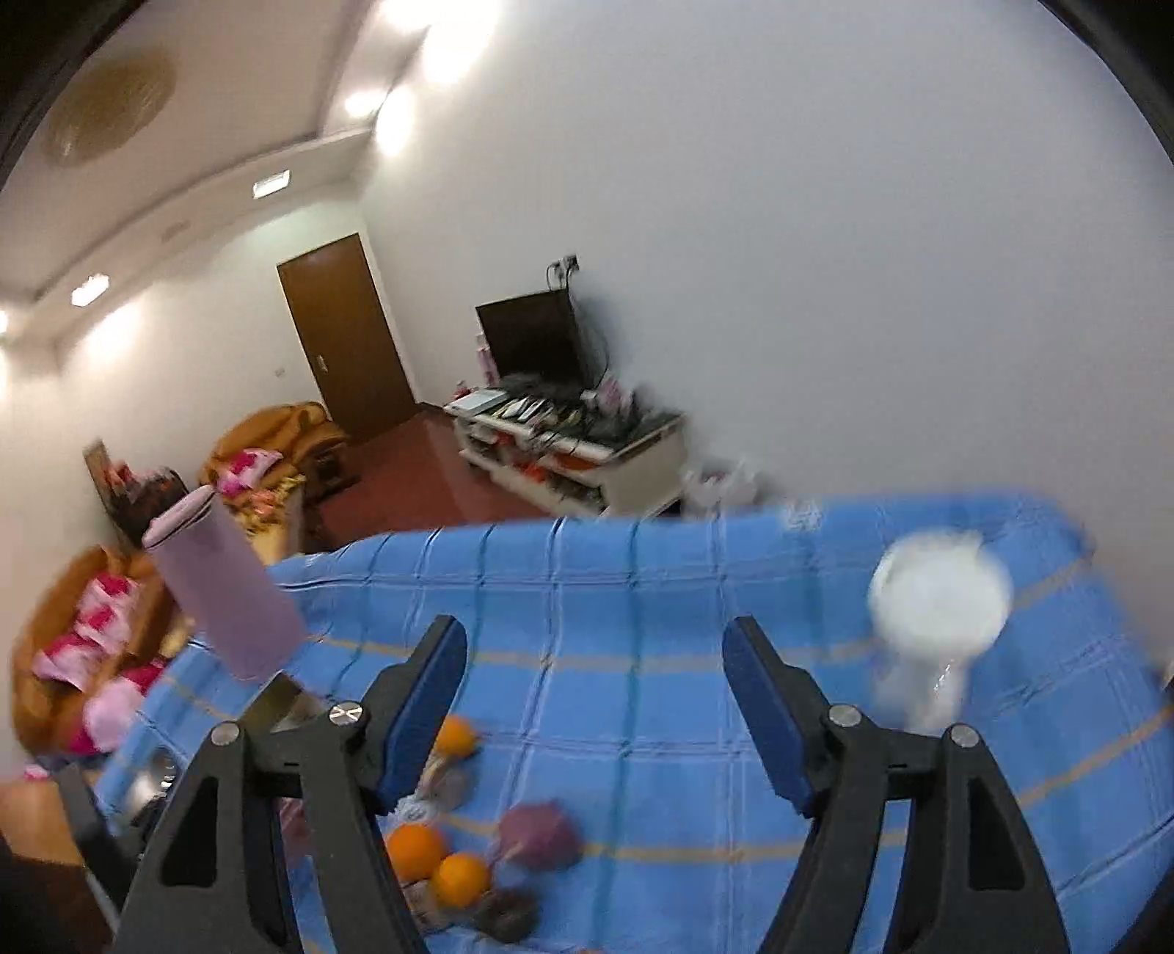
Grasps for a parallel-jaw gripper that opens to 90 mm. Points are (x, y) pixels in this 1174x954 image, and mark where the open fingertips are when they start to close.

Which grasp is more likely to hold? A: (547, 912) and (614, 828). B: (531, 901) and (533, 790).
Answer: B

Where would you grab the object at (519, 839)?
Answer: [[508, 881], [580, 806]]

